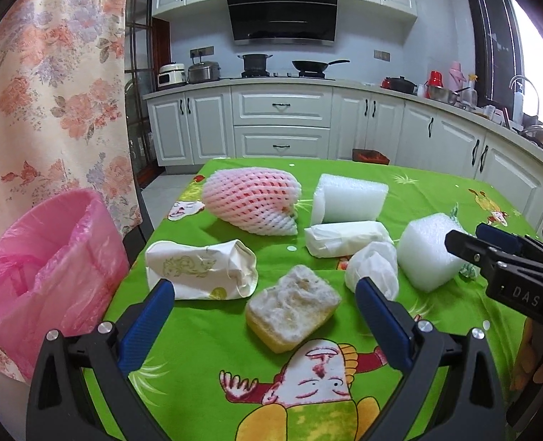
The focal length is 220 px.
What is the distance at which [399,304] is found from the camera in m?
0.081

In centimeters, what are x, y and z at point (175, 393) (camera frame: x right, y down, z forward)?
(-6.9, 12.7, 11.4)

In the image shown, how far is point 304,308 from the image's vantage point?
0.492ft

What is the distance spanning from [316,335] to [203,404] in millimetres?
102

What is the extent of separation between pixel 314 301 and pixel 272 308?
31mm

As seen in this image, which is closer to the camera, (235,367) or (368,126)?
(235,367)

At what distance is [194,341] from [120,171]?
0.558 metres

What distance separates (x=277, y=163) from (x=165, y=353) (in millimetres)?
379

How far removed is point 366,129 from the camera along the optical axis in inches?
58.04

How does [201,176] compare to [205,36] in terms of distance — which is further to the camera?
[205,36]

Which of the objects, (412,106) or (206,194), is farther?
(412,106)

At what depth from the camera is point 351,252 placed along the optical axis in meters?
0.217

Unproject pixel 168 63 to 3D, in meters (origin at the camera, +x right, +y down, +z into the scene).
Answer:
(-1.055, -1.630, 1.681)

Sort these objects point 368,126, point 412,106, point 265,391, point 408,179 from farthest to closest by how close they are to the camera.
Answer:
point 368,126 → point 412,106 → point 408,179 → point 265,391

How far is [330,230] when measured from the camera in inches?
8.48

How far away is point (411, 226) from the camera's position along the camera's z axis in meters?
0.183

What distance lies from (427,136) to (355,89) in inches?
23.91

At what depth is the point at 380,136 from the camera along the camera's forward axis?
1.488 metres

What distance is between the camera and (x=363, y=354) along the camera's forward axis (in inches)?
5.45

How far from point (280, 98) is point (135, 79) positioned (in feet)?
4.602

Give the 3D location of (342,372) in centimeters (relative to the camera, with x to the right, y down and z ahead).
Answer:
(5.4, 11.2, 12.9)

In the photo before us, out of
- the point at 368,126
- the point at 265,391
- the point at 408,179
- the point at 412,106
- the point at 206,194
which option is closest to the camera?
the point at 265,391

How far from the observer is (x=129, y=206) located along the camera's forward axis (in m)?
0.557
